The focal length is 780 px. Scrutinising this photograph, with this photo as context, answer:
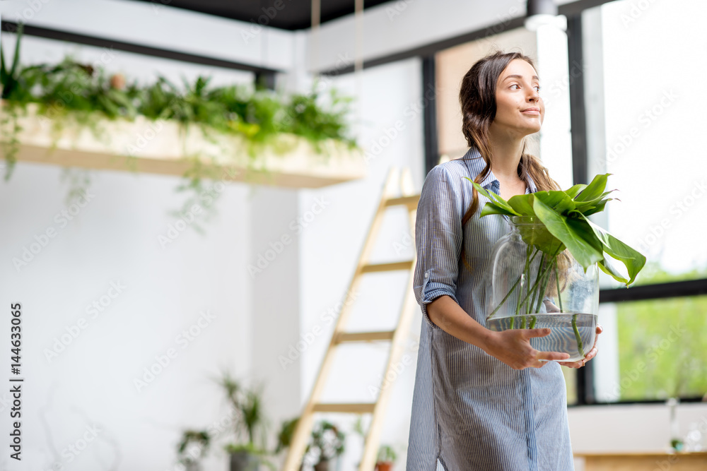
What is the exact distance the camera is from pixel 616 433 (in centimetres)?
417

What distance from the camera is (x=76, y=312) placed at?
4641 mm

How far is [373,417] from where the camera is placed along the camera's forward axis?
11.0ft

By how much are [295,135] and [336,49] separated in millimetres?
1599

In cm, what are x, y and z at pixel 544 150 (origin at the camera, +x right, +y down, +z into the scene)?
(100, -45, 413)

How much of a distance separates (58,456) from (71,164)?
6.25 feet

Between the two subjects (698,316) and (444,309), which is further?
(698,316)

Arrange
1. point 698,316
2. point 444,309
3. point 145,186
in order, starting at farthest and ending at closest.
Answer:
point 145,186 → point 698,316 → point 444,309

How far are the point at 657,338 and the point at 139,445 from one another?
122 inches

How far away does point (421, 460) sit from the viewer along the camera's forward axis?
1.41 meters

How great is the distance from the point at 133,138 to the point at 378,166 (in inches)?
91.0

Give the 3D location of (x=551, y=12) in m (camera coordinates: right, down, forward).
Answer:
(0.88, -1.00, 3.51)

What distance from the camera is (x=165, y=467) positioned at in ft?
16.0

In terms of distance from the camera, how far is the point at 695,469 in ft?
11.3

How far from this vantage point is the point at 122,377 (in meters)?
4.78

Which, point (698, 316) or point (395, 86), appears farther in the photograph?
point (395, 86)

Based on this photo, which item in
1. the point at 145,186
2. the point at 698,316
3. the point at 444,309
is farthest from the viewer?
the point at 145,186

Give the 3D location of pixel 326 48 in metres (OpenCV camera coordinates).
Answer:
(-0.18, -1.26, 5.28)

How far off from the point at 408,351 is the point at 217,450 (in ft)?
4.61

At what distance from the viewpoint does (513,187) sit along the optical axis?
1.50 metres

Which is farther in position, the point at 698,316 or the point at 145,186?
the point at 145,186

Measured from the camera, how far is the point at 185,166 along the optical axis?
3619mm

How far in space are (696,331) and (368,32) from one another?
8.68 ft
